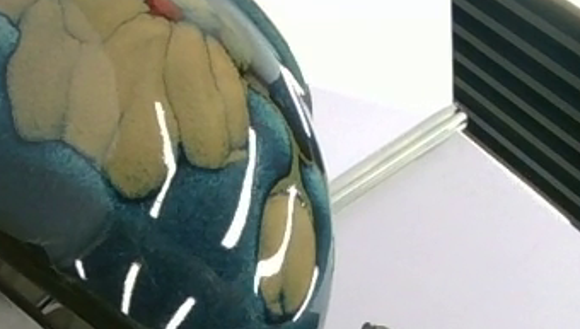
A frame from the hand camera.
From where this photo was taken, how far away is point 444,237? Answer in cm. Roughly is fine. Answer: About 104 centimetres
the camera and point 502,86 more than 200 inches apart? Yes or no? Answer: No
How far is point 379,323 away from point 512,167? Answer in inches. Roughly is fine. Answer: About 93 inches
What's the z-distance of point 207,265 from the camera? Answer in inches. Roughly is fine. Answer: About 4 inches
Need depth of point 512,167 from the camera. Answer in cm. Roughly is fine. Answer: About 317 centimetres
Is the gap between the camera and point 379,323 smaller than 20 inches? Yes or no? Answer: No
